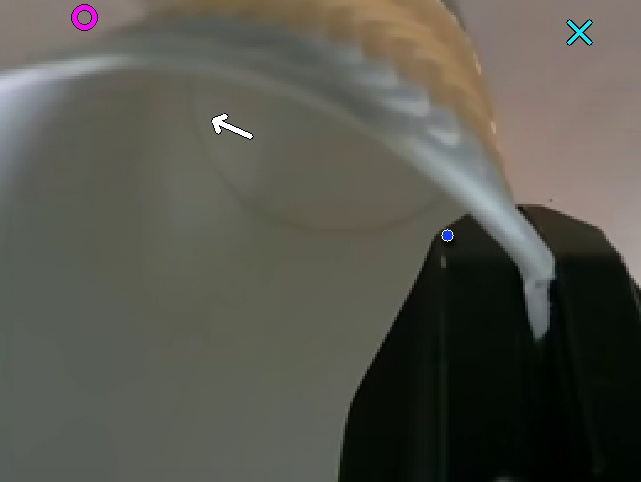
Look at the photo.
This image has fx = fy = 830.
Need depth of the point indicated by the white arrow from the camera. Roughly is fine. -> 15 centimeters
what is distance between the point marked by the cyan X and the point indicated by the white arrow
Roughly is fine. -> 7 centimeters
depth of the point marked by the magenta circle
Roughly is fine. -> 16 centimeters
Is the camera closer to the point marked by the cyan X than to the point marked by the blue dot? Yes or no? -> No
